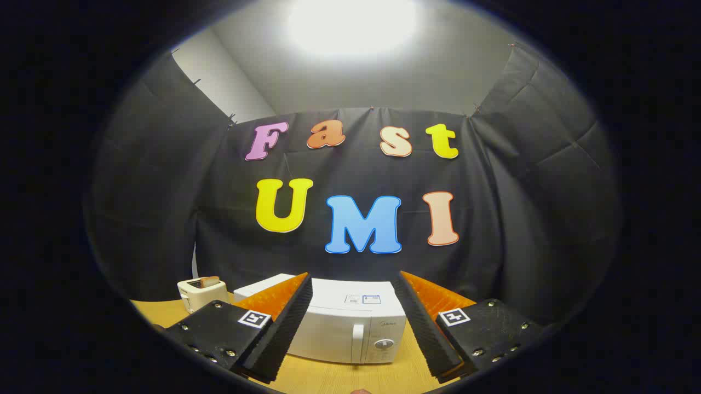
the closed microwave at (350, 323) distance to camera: 0.281 m
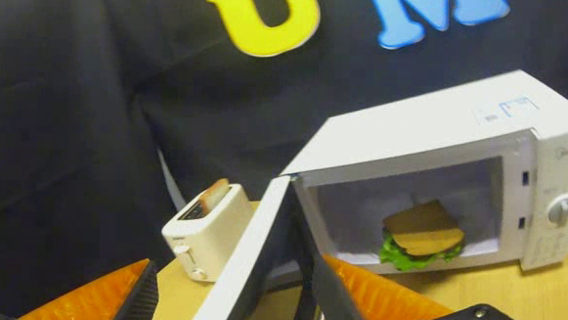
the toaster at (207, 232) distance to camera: 0.560 m
